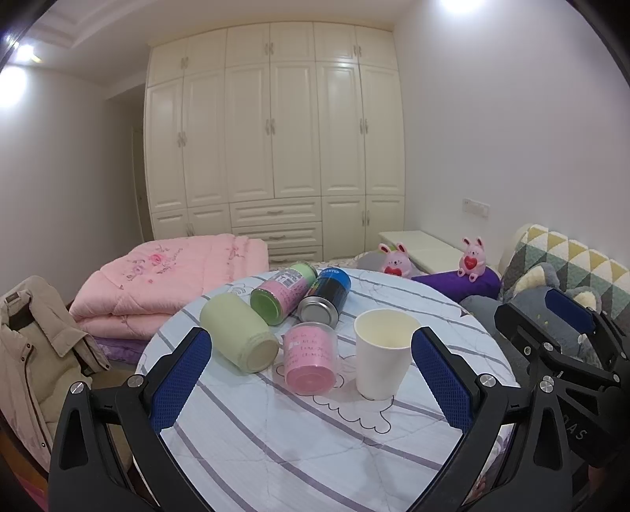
Q: the pink cup @ x=311, y=356 broader than 110 millimetres
(Y/N)
A: N
Q: what depth is the pink cup @ x=311, y=356 at
Give it in millimeters. A rough figure will do. Digits only.
A: 237
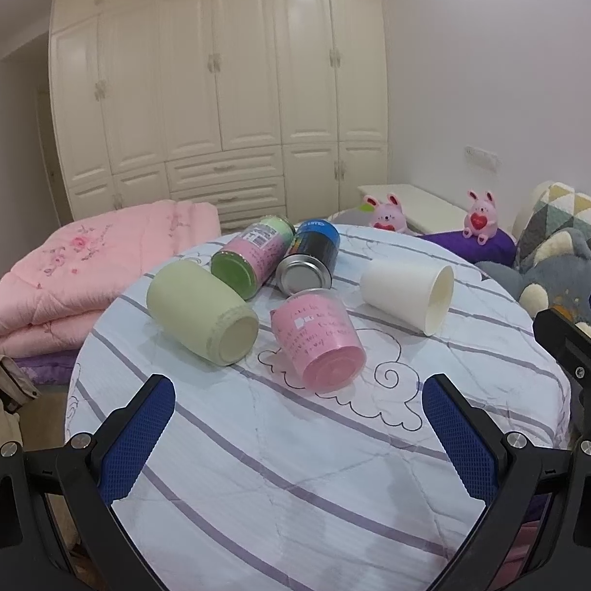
Q: the white paper cup @ x=418, y=292 broader than 100 millimetres
(Y/N)
A: N
Q: what depth is the green-and-pink can @ x=250, y=259 at
Give it in millimeters. A rough figure will do. Digits only.
A: 332
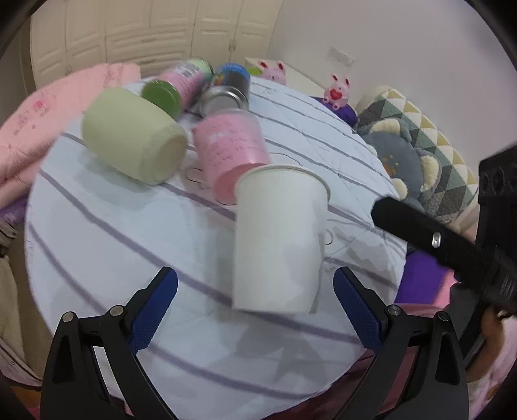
Q: what depth is the white paper cup @ x=282, y=202 at
Give it in millimeters. A rough figure will do. Digits only.
A: 113
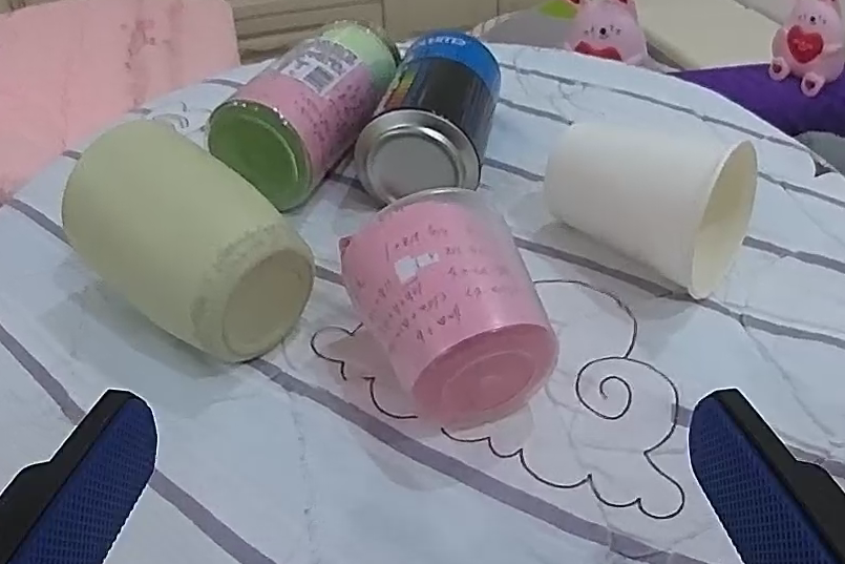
Q: what depth is the green-and-pink can @ x=289, y=127 at
Give it in millimeters. A rough figure will do. Digits only.
A: 309
